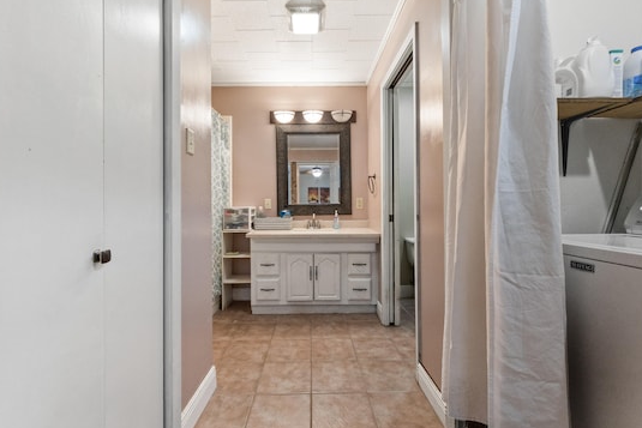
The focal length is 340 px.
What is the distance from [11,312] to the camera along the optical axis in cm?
64

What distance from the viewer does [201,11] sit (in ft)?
5.64

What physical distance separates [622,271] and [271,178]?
10.3 ft

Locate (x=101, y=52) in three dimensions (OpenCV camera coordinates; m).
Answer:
(-0.61, -0.45, 0.92)

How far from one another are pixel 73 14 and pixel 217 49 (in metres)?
2.31

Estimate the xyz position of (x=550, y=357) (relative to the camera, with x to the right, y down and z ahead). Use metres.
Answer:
(0.68, 0.43, 1.03)

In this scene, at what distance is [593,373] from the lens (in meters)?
1.05

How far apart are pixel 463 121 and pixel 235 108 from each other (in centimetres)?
291

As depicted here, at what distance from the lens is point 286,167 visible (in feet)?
12.2

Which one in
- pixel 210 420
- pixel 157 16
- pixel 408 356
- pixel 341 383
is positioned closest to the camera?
pixel 157 16

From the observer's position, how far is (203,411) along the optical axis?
1667mm

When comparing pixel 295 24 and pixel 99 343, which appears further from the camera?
pixel 295 24

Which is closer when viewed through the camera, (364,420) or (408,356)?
(364,420)

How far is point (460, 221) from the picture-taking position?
1.30 m

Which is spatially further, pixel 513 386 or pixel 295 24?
pixel 295 24

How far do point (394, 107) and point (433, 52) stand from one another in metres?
1.26

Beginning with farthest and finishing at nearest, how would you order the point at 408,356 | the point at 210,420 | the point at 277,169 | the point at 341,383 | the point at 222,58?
1. the point at 277,169
2. the point at 222,58
3. the point at 408,356
4. the point at 341,383
5. the point at 210,420

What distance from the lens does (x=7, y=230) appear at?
63cm

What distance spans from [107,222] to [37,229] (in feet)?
0.86

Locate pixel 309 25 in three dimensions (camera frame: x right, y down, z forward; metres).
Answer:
(-0.09, -1.30, 2.33)

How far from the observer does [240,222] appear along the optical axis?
3.50 m

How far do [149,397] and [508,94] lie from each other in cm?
159

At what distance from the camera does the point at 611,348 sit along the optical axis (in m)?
0.99
